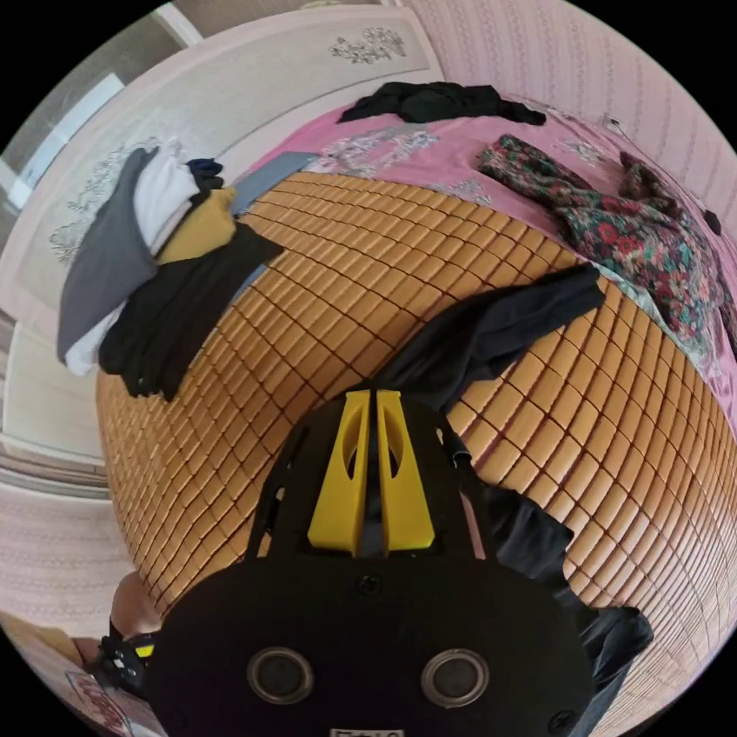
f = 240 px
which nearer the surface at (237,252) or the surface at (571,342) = The surface at (571,342).
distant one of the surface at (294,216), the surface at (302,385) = The surface at (294,216).
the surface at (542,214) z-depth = 24.6 centimeters.
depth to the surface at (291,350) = 25.8 centimeters.
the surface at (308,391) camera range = 23.5 centimeters.
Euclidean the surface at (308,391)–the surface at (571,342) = 26.2 centimeters.
